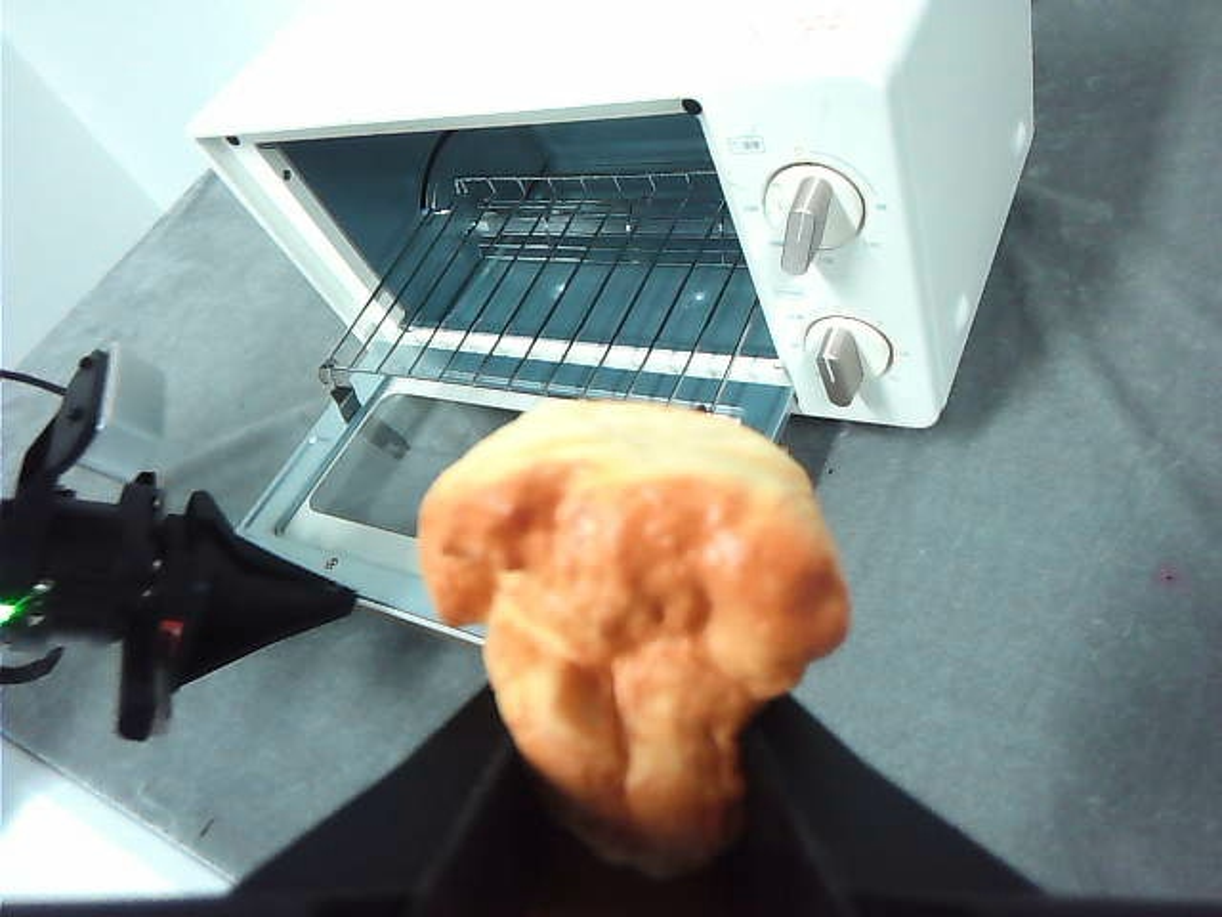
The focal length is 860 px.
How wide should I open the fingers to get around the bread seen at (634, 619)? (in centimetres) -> About 4 centimetres.
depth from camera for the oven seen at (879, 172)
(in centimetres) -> About 28 centimetres.
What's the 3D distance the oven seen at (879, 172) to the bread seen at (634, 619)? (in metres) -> About 0.24 metres.
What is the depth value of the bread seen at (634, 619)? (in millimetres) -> About 83 millimetres.
